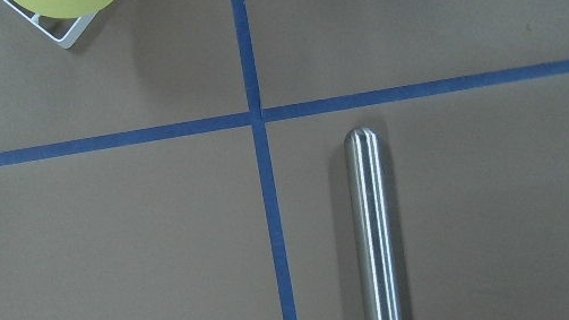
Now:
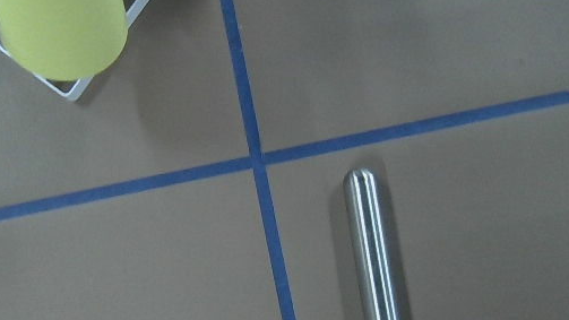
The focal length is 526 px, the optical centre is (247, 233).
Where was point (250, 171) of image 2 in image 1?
[249, 127]
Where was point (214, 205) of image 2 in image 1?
[210, 160]
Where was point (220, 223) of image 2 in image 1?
[216, 179]
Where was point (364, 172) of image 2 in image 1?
[366, 131]
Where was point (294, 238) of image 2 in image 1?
[292, 197]
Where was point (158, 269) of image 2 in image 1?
[151, 225]
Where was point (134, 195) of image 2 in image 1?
[127, 147]
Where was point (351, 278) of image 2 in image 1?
[347, 240]
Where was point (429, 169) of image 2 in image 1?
[430, 131]
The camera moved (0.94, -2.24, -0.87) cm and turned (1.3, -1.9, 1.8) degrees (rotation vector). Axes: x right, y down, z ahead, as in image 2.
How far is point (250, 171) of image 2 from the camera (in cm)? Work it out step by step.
Match in image 1: (249, 127)
Lens distortion: small
With the camera's turn undone = (249, 127) rotated by (-1.3, 1.9, -1.8) degrees = (263, 139)
Parallax in y = 139 - 171 = -32 px
Pixels from centre = 139 - 233 = -94 px
Depth = (focal length × move down - pixels from centre × move ahead) / parallax = (526 × (-2.24) - (-94) × (-0.87)) / (-32) = (-1178.24 - 81.78) / (-32) = -1260.02 / (-32) = 39.4 cm
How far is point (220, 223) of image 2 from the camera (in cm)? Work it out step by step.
Match in image 1: (216, 179)
Lens distortion: small
With the camera's turn undone = (216, 179) rotated by (-1.3, 1.9, -1.8) degrees = (232, 192)
Parallax in y = 192 - 223 = -31 px
Pixels from centre = 192 - 233 = -41 px
Depth = (focal length × move down - pixels from centre × move ahead) / parallax = (526 × (-2.24) - (-41) × (-0.87)) / (-31) = (-1178.24 - 35.67) / (-31) = -1213.91 / (-31) = 39.2 cm
